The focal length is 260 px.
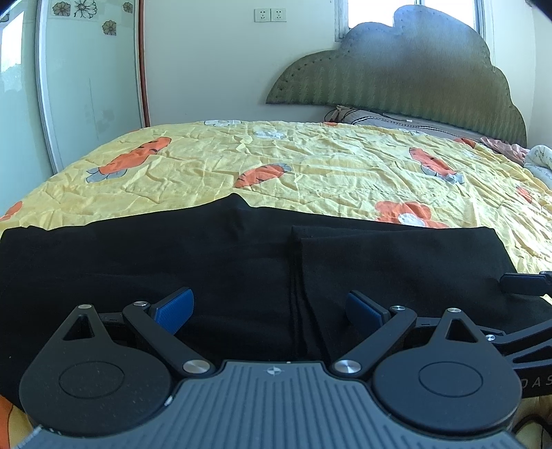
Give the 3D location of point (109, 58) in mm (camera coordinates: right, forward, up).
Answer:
(-804, 850, 855)

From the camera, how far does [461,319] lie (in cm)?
7.6

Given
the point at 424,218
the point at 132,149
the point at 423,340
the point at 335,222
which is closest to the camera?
the point at 423,340

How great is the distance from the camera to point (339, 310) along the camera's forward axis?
15.9 cm

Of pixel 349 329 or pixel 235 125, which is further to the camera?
pixel 235 125

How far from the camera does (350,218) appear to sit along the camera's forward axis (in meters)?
0.24

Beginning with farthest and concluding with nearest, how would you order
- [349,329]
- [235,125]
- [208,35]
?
1. [208,35]
2. [235,125]
3. [349,329]

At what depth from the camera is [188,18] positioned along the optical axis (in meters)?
1.03

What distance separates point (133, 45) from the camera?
3.356 ft

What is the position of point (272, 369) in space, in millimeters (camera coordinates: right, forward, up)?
(0, 60, -36)

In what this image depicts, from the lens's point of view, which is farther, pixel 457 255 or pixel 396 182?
pixel 396 182

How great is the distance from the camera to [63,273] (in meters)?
0.17

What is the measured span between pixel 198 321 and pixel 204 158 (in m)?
0.33

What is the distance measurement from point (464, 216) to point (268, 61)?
1.34 m

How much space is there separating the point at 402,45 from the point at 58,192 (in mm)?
1668

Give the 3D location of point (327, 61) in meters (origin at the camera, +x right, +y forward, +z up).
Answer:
(0.298, 1.161, 0.931)

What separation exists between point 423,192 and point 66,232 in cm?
45.6

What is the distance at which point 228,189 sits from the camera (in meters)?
0.32

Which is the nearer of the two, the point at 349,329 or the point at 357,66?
the point at 349,329

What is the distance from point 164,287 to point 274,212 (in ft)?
0.42

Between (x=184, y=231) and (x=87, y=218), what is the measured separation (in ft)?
0.49

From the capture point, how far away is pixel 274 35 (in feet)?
3.65

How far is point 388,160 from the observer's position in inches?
17.21
